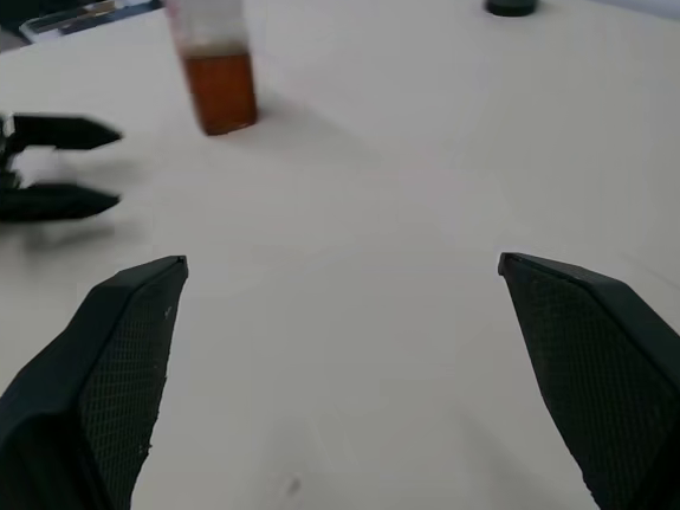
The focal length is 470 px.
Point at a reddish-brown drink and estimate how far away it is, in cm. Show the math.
Location: (220, 92)
Opposite edges: (216, 56), (227, 133)
Apparent size = √((227 - 216)² + (133 - 56)²) = 78 px
True size ≈ 6.8 cm
Distance = focal length × true size / apparent size = 470 × 6.8 / 78 = 41.0 cm
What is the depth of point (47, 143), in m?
0.36
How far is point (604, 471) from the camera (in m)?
0.07
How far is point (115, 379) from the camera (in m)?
0.07
